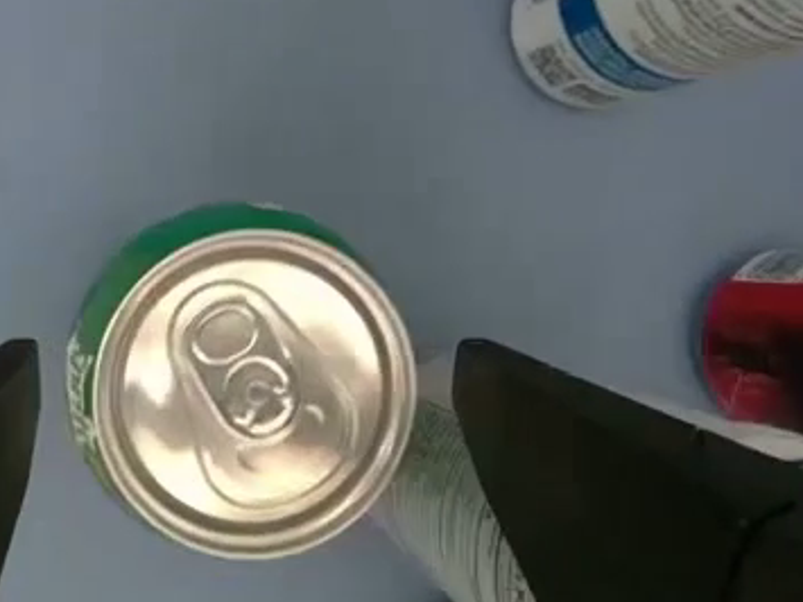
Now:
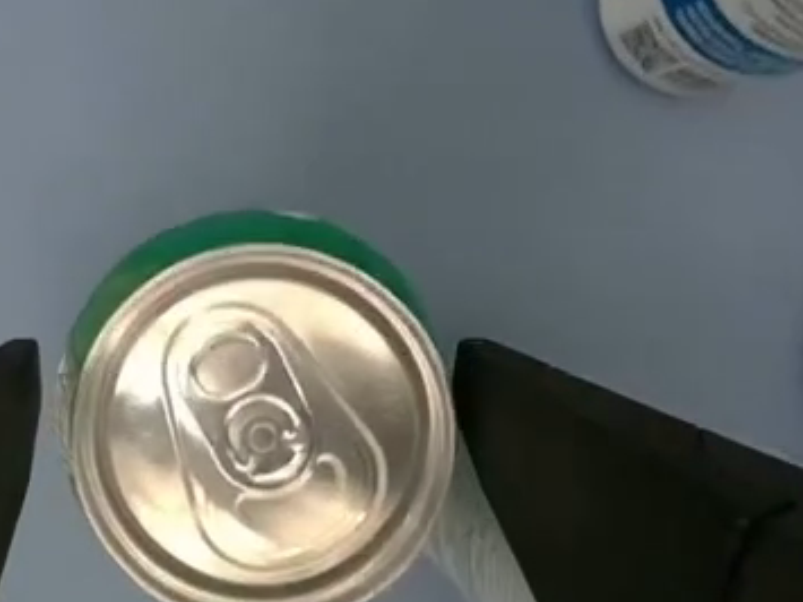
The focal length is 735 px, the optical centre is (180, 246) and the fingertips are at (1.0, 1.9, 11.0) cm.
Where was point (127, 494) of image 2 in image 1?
[139, 448]
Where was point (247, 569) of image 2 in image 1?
[243, 508]
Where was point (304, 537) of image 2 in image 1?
[291, 478]
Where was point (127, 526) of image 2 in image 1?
[139, 476]
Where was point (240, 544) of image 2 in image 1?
[238, 486]
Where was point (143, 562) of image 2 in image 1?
[154, 506]
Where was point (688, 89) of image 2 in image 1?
[586, 101]
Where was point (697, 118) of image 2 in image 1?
[596, 126]
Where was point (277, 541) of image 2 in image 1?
[269, 482]
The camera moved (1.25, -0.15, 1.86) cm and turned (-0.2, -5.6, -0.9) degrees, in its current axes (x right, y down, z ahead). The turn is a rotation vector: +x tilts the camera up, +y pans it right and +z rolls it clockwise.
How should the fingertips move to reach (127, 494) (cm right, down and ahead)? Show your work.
Match in image 1: (139, 448)
Lens distortion: small
With the camera's turn undone = (139, 448) rotated by (0.2, 5.6, 0.9) degrees = (208, 445)
Shift in x = 208 - 127 = 81 px
Pixels from centre = 208 - 180 = 28 px
Depth = (focal length * move right - pixels from centre * move ahead) / shift = (735 * 1.25 - 28 * 1.86) / 81 = (918.75 - 52.08) / 81 = 866.67 / 81 = 10.7 cm
Right of the camera = (x - centre x) * depth / focal length = (127 - 180) * 10.7 / 735 = -0.8 cm
Down from the camera = (y - centre y) * depth / focal length = (494 - 246) * 10.7 / 735 = 3.6 cm
Offset = (right, down, depth) - fingertips = (-0.8, 3.6, 10.7) - (1.0, 1.9, 11.0) = (-1.8, 1.7, -0.3) cm
Is that point where the fingertips would close? maybe
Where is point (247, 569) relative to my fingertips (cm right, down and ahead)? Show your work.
Match in image 1: (243, 508)
Lens distortion: small
With the camera's turn undone = (243, 508) rotated by (0.2, 5.6, 0.9) degrees = (312, 510)
Shift in x = 312 - 247 = 65 px
Pixels from centre = 312 - 180 = 132 px
Depth = (focal length * move right - pixels from centre * move ahead) / shift = (735 * 1.25 - 132 * 1.86) / 65 = (918.75 - 245.52) / 65 = 673.23 / 65 = 10.4 cm
Right of the camera = (x - centre x) * depth / focal length = (247 - 180) * 10.4 / 735 = 0.9 cm
Down from the camera = (y - centre y) * depth / focal length = (569 - 246) * 10.4 / 735 = 4.6 cm
Offset = (right, down, depth) - fingertips = (0.9, 4.6, 10.4) - (1.0, 1.9, 11.0) = (-0.1, 2.7, -0.6) cm
Is that point where the fingertips would close? no
